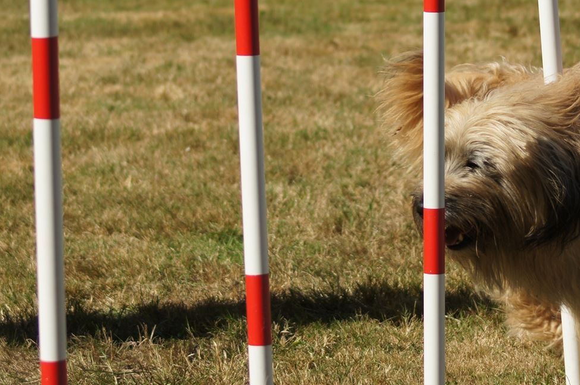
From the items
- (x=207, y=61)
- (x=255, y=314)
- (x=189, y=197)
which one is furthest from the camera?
(x=207, y=61)

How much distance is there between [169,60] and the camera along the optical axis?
656 inches

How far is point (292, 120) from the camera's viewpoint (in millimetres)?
13862

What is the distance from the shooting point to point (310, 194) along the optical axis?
11.5 metres

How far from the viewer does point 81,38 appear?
18.1 meters

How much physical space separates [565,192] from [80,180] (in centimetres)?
609

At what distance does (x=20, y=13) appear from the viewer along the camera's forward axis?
19548 millimetres

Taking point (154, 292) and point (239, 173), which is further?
point (239, 173)

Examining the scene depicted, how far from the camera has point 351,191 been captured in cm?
1157

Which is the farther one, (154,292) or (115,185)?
(115,185)

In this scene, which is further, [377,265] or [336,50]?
[336,50]

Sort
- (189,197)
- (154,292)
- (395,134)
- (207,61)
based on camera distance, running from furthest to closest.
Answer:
(207,61) > (189,197) > (154,292) > (395,134)

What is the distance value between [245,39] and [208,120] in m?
8.38

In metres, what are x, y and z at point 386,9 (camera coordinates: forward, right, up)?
(19.56, 0.77, 1.45)

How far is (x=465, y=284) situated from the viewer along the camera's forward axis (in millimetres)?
9485

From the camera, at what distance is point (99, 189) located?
11.8 meters

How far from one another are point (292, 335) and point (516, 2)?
11.2 m

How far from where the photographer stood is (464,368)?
8.13 metres

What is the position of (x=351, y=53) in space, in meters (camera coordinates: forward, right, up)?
(16.85, 0.42, 0.95)

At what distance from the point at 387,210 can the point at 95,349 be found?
295cm

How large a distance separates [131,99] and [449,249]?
8.48m

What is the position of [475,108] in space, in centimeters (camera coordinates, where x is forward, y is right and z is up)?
(662, 50, 23)

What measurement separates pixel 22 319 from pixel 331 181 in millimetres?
3231
